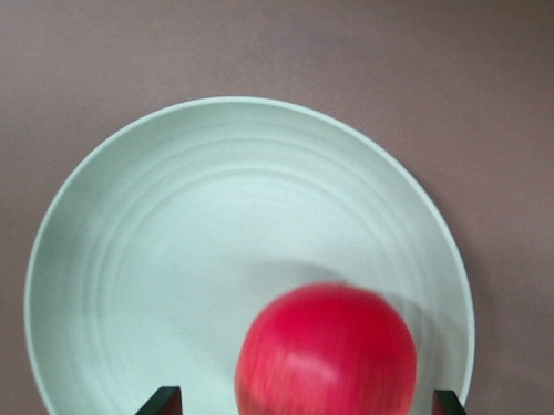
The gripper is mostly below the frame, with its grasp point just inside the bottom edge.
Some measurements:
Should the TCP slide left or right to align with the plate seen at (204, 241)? For the plate seen at (204, 241), it's left.
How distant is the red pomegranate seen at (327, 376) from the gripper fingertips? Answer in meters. Something like 0.013 m.
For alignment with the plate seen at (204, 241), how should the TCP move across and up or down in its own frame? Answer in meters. You'd move 0.062 m left and 0.052 m up.
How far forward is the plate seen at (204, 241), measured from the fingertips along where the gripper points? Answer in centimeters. I'd say 7.5 cm.
